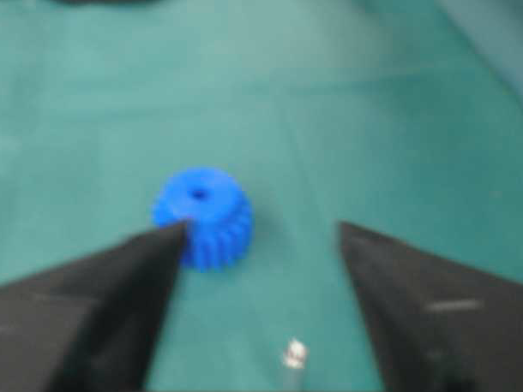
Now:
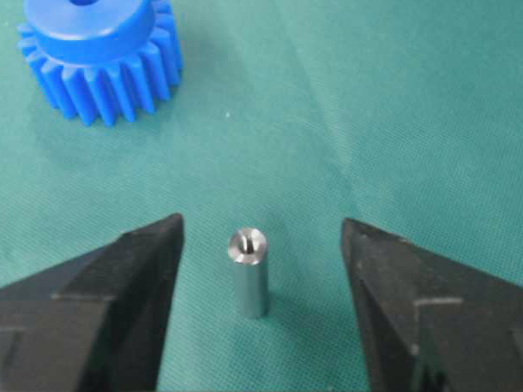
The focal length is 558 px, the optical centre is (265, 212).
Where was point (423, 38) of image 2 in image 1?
[412, 226]
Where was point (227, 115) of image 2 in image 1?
[279, 268]
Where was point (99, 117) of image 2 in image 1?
[195, 263]
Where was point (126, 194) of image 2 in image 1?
[211, 316]
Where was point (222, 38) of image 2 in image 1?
[278, 216]
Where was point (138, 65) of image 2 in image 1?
[228, 235]
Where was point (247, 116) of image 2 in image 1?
[292, 271]
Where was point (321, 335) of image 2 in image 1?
out of view
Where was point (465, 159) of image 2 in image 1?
hidden
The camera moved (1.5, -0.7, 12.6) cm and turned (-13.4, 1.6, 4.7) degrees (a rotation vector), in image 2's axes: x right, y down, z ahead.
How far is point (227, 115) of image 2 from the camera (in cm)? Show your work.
In image 1: (279, 268)
Lens distortion: small
Corrected for the turn = (279, 268) rotated by (13.4, -1.6, -4.7) degrees = (263, 136)
Shift in x = 263 − 227 = 36 px
Pixels from centre = 263 − 265 = -2 px
Depth = (focal length × move right − pixels from centre × move ahead) ÷ shift = (558 × 1.5 − (-2) × 12.6) ÷ 36 = (837 − (-25.2)) ÷ 36 = 862.2 ÷ 36 = 24.0 cm
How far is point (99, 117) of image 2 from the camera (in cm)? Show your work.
In image 1: (195, 263)
Lens distortion: small
Corrected for the turn = (195, 263) rotated by (13.4, -1.6, -4.7) degrees = (178, 138)
Shift in x = 178 − 99 = 79 px
Pixels from centre = 178 − 265 = -87 px
Depth = (focal length × move right − pixels from centre × move ahead) ÷ shift = (558 × 1.5 − (-87) × 12.6) ÷ 79 = (837 − (-1096.2)) ÷ 79 = 1933.2 ÷ 79 = 24.5 cm
